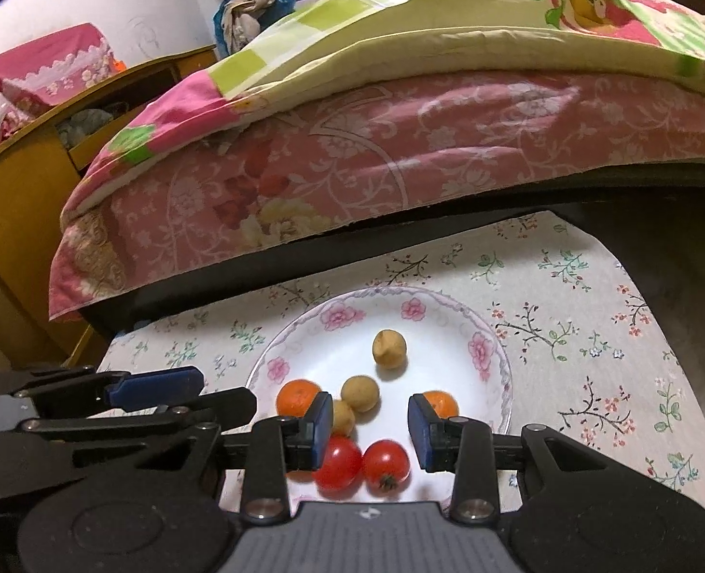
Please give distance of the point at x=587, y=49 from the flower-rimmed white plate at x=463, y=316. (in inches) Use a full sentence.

The 3D distance between the point at x=587, y=49 and the flower-rimmed white plate at x=463, y=316 comes to 10.5 in.

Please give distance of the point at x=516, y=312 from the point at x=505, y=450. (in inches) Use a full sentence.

The 3D distance between the point at x=516, y=312 and the point at x=505, y=450 comes to 8.2 in.

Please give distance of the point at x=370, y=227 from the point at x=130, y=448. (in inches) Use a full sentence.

The 3D distance between the point at x=370, y=227 and the point at x=130, y=448 comes to 10.5 in.

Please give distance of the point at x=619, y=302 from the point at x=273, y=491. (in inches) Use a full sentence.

The 3D distance between the point at x=619, y=302 and the point at x=273, y=491 comes to 11.7 in.

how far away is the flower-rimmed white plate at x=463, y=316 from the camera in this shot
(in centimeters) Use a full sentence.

In this image, the depth of the flower-rimmed white plate at x=463, y=316 is roughly 24.5 cm.

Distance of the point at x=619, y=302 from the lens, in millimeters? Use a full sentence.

Relative to the camera, the point at x=619, y=302 sits at a depth of 238 mm.

